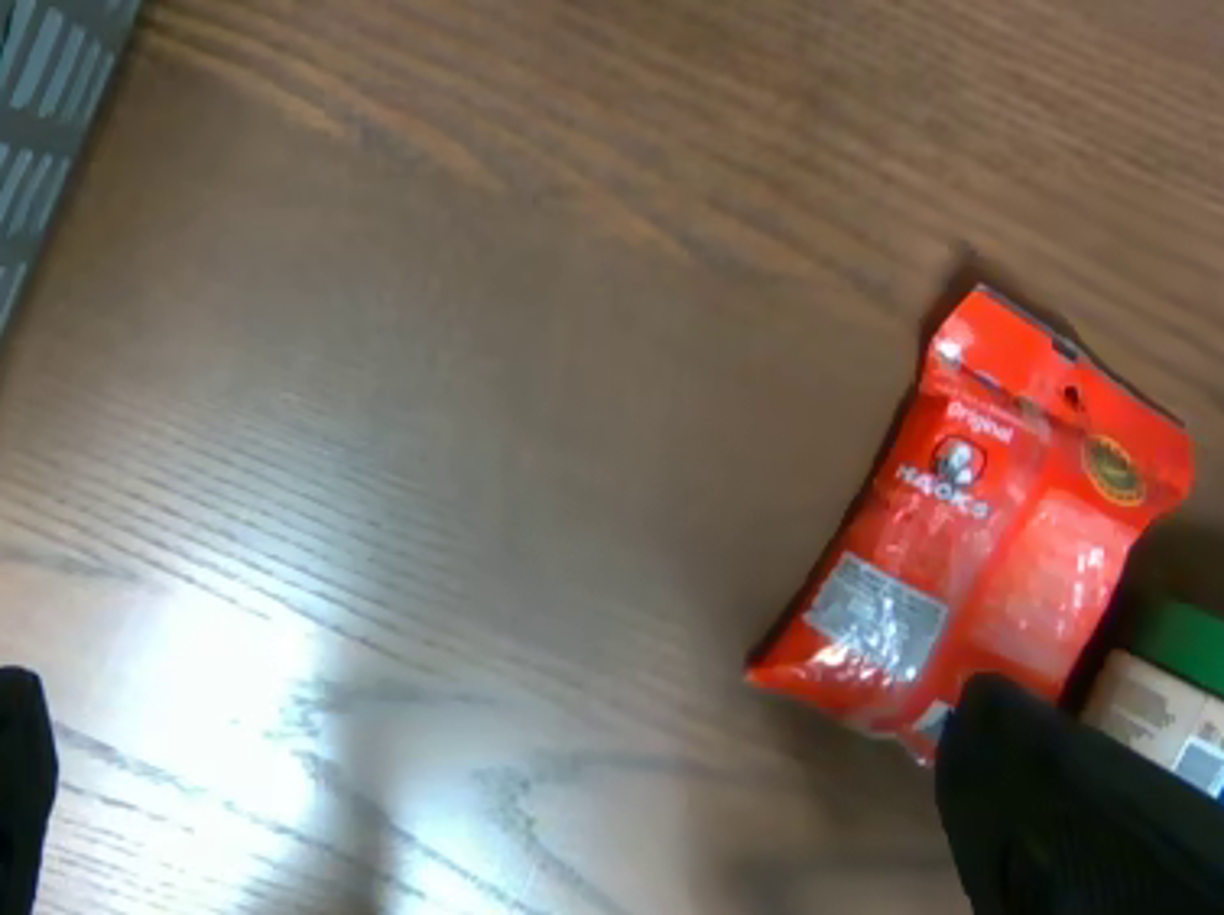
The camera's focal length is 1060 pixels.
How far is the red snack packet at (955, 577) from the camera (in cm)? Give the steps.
Actual size ≈ 16.1 cm
Edge pixels: (860, 727), (1093, 363)
Apparent size = √((1093 − 860)² + (727 − 363)²) = 432 px
Distance from the camera = focal length × actual size ÷ apparent size = 1060 × 16.1 ÷ 432 = 39.5 cm
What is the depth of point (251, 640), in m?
0.401
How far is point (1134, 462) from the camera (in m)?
0.389
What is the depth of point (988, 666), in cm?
38.1
